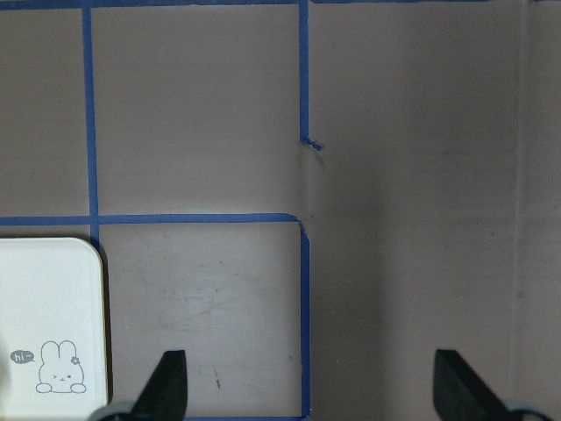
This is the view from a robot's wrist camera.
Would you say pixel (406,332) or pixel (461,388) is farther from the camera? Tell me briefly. It's pixel (406,332).
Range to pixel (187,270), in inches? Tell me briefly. Around 18.4 inches.
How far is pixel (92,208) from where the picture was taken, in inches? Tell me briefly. I'd say 18.3 inches.
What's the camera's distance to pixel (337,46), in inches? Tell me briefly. It's 17.6 inches away.
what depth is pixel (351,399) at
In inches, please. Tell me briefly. Somewhere near 18.7 inches.
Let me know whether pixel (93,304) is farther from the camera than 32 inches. no
